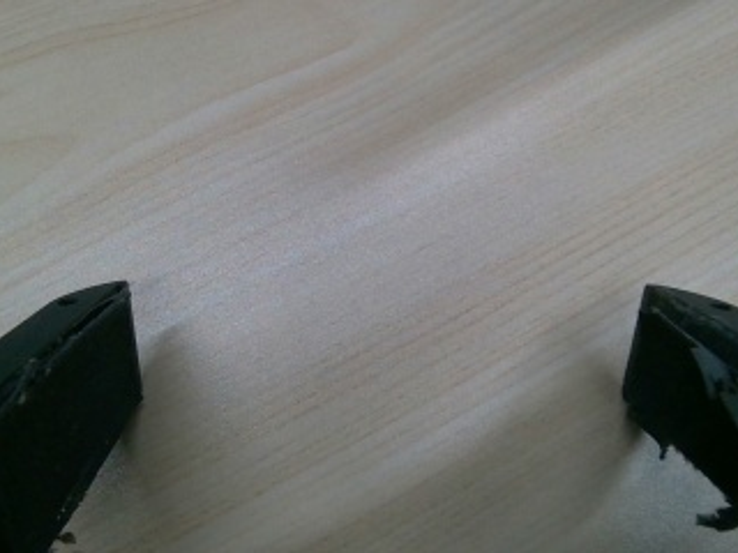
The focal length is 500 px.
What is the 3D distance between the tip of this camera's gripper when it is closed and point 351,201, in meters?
0.026

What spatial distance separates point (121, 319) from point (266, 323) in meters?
0.032

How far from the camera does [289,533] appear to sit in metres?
0.092

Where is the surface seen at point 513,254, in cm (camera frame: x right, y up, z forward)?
(3.2, 0.5, 11.4)

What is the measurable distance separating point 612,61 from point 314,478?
0.126m

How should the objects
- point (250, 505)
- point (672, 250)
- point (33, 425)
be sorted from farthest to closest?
point (672, 250) → point (250, 505) → point (33, 425)

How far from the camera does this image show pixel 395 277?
0.110m

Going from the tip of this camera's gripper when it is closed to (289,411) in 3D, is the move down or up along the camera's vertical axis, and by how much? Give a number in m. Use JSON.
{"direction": "down", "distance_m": 0.019}

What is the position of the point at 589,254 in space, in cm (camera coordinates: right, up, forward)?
(4.9, 0.5, 11.5)

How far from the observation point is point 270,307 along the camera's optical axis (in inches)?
4.18

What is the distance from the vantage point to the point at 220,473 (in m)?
0.095

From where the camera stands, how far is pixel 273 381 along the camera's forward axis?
10.1cm

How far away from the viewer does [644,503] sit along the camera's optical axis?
98 millimetres

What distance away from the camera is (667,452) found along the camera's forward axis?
4.02 inches

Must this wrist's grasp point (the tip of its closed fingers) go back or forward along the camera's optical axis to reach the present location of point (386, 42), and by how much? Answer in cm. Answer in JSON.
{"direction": "forward", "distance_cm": 1.8}

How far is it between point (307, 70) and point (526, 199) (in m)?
0.063

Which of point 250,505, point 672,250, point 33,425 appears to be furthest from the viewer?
point 672,250

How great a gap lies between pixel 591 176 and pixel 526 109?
23 millimetres

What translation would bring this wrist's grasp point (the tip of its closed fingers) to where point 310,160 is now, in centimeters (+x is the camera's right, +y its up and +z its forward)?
(-1.6, 3.5, 0.5)

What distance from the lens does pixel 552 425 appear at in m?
0.102

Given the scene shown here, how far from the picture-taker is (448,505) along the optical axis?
96 mm

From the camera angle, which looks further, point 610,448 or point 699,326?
point 610,448

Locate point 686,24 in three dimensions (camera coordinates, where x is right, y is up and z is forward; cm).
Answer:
(8.5, 6.8, 13.9)

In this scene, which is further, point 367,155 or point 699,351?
point 367,155

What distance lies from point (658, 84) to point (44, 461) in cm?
15.4

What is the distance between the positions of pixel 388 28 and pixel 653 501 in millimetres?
124

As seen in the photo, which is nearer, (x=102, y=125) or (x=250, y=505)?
(x=250, y=505)
